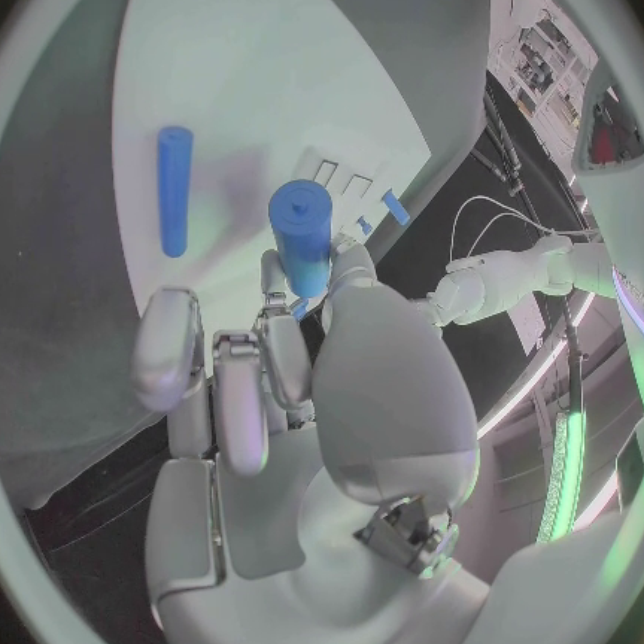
Which is nearest the camera out of pixel (334, 154) and pixel (482, 206)?
Pixel (334, 154)
ok so pixel (161, 221) and pixel (336, 199), which one is further away from the camera in this shot
Pixel (336, 199)
Camera-wise, pixel (355, 97) or pixel (367, 206), which is closer?
Pixel (355, 97)
